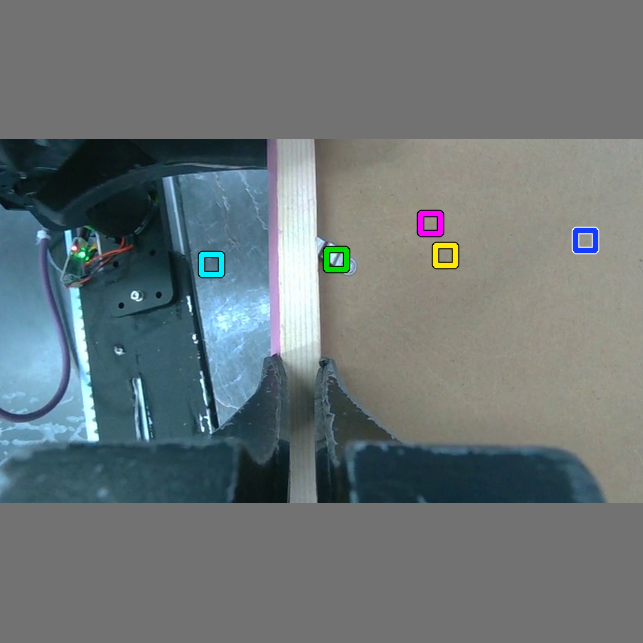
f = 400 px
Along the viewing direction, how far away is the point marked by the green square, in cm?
17.4

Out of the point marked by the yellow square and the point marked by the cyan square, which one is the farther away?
point marked by the cyan square

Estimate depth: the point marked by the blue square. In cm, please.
21.5

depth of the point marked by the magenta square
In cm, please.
19.1

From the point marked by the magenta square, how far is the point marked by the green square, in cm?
5.1

